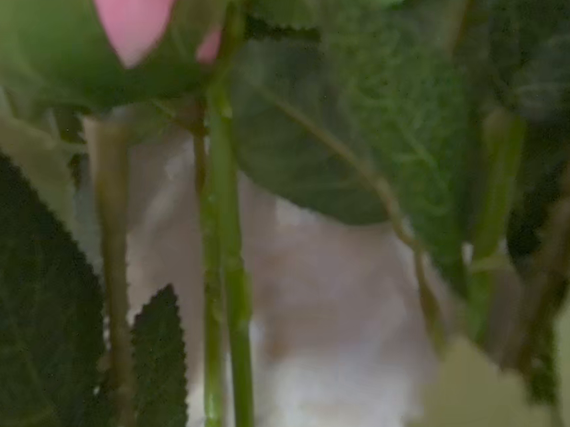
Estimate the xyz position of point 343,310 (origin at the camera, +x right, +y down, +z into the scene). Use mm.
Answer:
(13, 22, 111)

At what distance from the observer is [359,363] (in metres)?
0.11

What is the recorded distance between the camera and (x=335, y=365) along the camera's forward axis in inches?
4.46

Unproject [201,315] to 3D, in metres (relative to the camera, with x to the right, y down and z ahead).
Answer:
(-0.023, 0.025, 0.117)

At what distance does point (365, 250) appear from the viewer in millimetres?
109

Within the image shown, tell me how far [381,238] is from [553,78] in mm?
43

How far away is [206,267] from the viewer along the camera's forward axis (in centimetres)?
11.4

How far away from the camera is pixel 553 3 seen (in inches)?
2.99

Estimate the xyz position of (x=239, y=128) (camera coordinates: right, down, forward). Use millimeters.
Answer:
(-11, -18, 100)

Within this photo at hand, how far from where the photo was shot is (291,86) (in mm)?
94

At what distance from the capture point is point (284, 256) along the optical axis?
0.11 meters

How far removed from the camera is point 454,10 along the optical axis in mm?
85

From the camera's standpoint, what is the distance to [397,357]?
110 mm
